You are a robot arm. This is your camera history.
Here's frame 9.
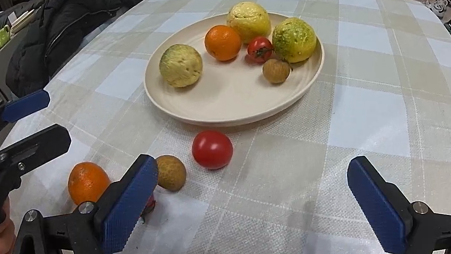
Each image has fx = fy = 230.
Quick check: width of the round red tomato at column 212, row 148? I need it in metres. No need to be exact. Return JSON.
{"estimate_m": 0.03}
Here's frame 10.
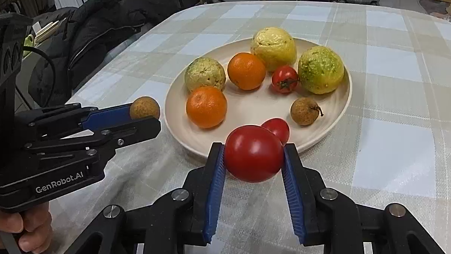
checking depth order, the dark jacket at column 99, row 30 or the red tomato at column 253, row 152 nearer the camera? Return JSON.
{"estimate": "red tomato"}
